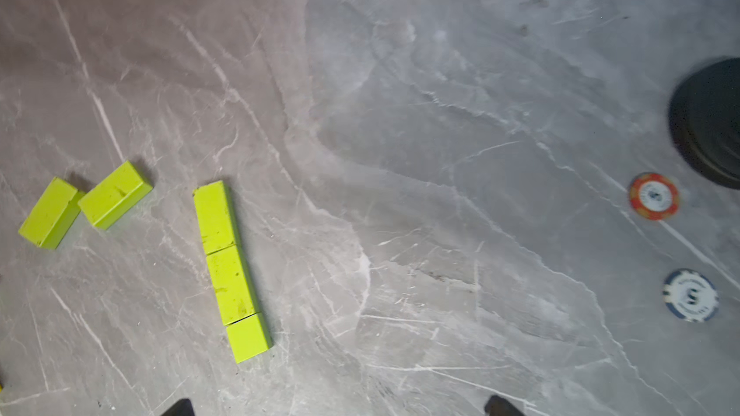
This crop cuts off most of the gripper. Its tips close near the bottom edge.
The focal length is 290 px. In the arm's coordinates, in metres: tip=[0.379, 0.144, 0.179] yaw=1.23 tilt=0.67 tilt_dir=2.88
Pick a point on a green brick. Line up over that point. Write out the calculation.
Green brick: pixel (49, 221)
Where the gripper would land: (355, 351)
Offset right in the picture ≈ -0.294 m
Offset up in the picture ≈ 0.107 m
Picture right, in the arm's axes = (cos(yaw), sin(yaw)) = (cos(1.23), sin(1.23)) = (0.334, 0.942)
Picture up, in the arm's axes = (-sin(yaw), cos(yaw)) = (-0.942, 0.334)
Move = offset right × picture right + offset up × picture up = -0.294 × (0.334, 0.942) + 0.107 × (-0.942, 0.334) = (-0.199, -0.241) m
Goal = tip + move = (0.379, 0.144) + (-0.199, -0.241) = (0.180, -0.097) m
Distance to move = √((-0.199)² + (-0.241)²) = 0.313 m
Lined up already (within 0.02 m)? 0.313 ≥ 0.02, so no
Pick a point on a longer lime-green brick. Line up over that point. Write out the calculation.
Longer lime-green brick: pixel (226, 267)
Where the gripper would land: (355, 351)
Offset right in the picture ≈ -0.115 m
Offset up in the picture ≈ 0.066 m
Picture right, in the arm's axes = (cos(yaw), sin(yaw)) = (cos(1.23), sin(1.23)) = (0.334, 0.942)
Picture up, in the arm's axes = (-sin(yaw), cos(yaw)) = (-0.942, 0.334)
Move = offset right × picture right + offset up × picture up = -0.115 × (0.334, 0.942) + 0.066 × (-0.942, 0.334) = (-0.101, -0.086) m
Goal = tip + move = (0.379, 0.144) + (-0.101, -0.086) = (0.278, 0.058) m
Distance to move = √((-0.101)² + (-0.086)²) = 0.133 m
Lined up already (within 0.02 m)? 0.133 ≥ 0.02, so no
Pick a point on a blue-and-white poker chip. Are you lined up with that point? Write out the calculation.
Blue-and-white poker chip: pixel (690, 294)
Where the gripper would land: (355, 351)
Offset right in the picture ≈ 0.283 m
Offset up in the picture ≈ 0.048 m
Picture right, in the arm's axes = (cos(yaw), sin(yaw)) = (cos(1.23), sin(1.23)) = (0.334, 0.942)
Picture up, in the arm's axes = (-sin(yaw), cos(yaw)) = (-0.942, 0.334)
Move = offset right × picture right + offset up × picture up = 0.283 × (0.334, 0.942) + 0.048 × (-0.942, 0.334) = (0.049, 0.283) m
Goal = tip + move = (0.379, 0.144) + (0.049, 0.283) = (0.428, 0.427) m
Distance to move = √(0.049² + 0.283²) = 0.287 m
Lined up (within 0.02 m)? 0.287 ≥ 0.02, so no
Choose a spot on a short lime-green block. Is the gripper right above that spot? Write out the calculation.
Short lime-green block: pixel (124, 187)
Where the gripper would land: (355, 351)
Offset right in the picture ≈ -0.222 m
Offset up in the picture ≈ 0.139 m
Picture right, in the arm's axes = (cos(yaw), sin(yaw)) = (cos(1.23), sin(1.23)) = (0.334, 0.942)
Picture up, in the arm's axes = (-sin(yaw), cos(yaw)) = (-0.942, 0.334)
Move = offset right × picture right + offset up × picture up = -0.222 × (0.334, 0.942) + 0.139 × (-0.942, 0.334) = (-0.205, -0.163) m
Goal = tip + move = (0.379, 0.144) + (-0.205, -0.163) = (0.174, -0.019) m
Distance to move = √((-0.205)² + (-0.163)²) = 0.262 m
Lined up (within 0.02 m)? 0.262 ≥ 0.02, so no
